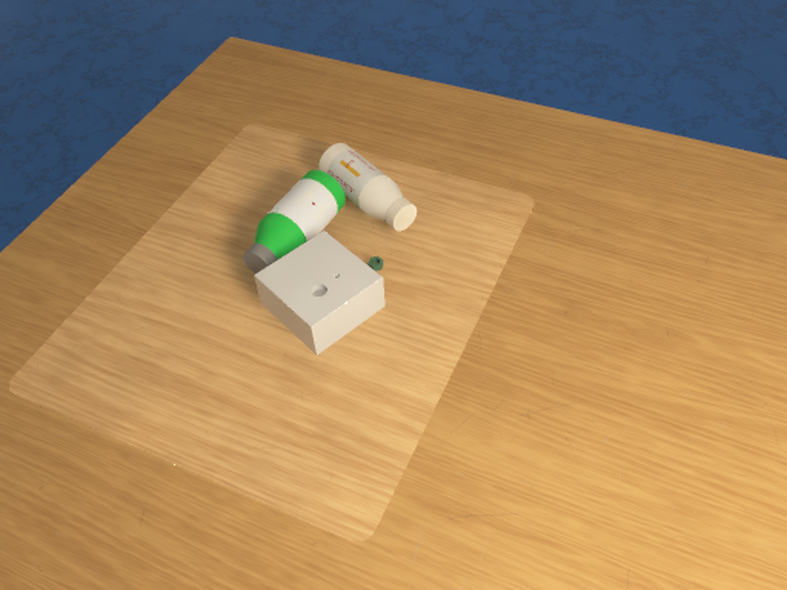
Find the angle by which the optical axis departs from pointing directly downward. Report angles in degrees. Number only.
41
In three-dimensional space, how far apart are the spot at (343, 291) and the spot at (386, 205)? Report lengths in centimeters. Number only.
12.1
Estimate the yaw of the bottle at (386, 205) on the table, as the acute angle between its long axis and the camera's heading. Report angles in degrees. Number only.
37
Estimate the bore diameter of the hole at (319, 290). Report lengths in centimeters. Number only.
1.4
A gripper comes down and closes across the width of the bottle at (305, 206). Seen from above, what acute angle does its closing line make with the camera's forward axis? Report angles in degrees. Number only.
60
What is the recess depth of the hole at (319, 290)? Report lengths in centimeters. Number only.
0.7
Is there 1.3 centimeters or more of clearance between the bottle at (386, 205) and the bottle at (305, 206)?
nope
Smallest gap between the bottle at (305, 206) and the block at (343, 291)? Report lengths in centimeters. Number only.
0.8
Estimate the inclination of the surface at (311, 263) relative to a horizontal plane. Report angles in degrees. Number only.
0
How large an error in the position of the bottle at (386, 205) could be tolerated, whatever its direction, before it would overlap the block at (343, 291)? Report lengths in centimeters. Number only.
5.9
